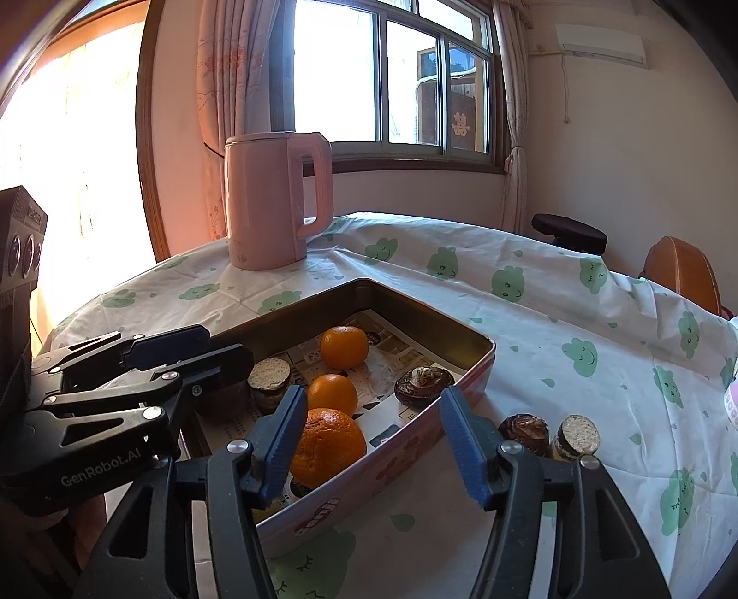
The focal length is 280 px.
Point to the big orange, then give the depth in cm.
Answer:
(328, 445), 12.6 cm

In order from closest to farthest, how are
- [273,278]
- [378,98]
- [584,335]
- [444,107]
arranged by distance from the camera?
[584,335]
[273,278]
[378,98]
[444,107]

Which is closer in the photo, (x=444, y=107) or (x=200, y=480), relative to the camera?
(x=200, y=480)

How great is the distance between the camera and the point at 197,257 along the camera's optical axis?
1.386 ft

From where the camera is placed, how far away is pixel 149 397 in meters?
0.077

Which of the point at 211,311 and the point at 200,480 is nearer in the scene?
the point at 200,480

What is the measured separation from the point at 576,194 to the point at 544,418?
238.5cm

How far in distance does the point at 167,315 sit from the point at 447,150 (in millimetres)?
1833

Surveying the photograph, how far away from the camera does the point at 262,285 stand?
1.191 feet

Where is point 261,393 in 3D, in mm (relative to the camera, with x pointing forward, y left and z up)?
(171, 73, -50)

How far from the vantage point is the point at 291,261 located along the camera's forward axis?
435 mm

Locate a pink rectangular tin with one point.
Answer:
[466,381]

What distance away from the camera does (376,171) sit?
1.269 m

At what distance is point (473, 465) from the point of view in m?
0.073

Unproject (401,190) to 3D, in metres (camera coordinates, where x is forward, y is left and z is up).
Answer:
(1.412, -0.159, 0.683)

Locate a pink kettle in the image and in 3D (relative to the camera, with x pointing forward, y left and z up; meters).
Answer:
[276,199], at (0.375, 0.141, 0.174)

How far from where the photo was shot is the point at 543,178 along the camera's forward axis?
183.8 centimetres

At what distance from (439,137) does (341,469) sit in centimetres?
192.3

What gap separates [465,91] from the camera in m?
1.495

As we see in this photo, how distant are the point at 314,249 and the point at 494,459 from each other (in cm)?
45.4
